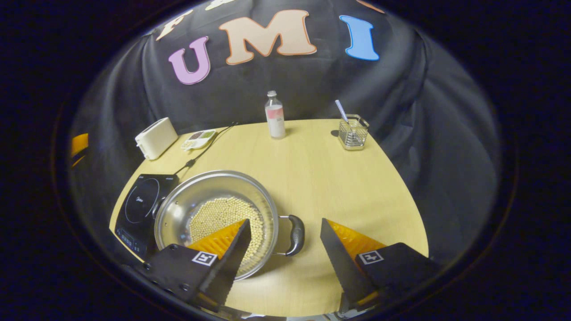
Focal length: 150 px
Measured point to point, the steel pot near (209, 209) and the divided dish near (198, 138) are 428 mm apart.
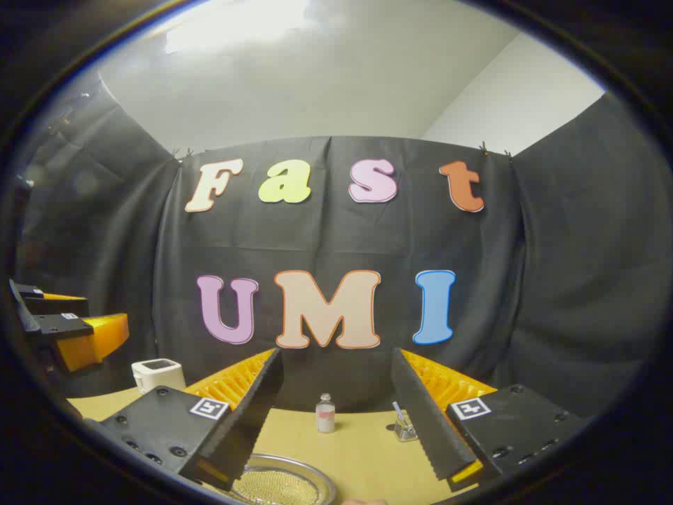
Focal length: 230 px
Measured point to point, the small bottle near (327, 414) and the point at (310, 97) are 2488 mm apart.
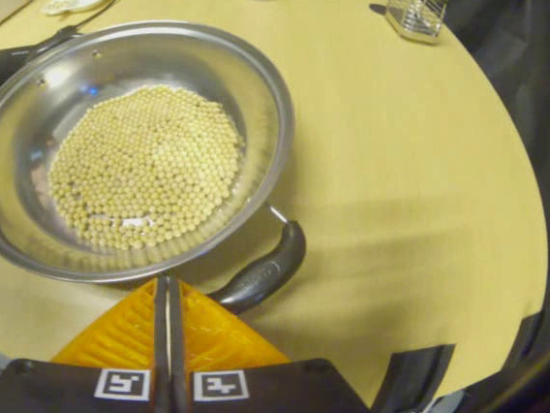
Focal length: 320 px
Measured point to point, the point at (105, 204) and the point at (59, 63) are 170 mm apart.
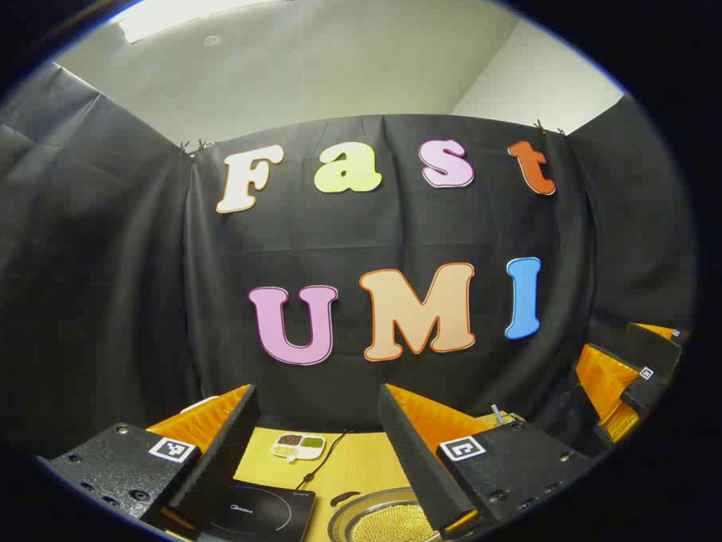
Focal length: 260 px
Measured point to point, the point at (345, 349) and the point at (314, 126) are 957 mm apart.
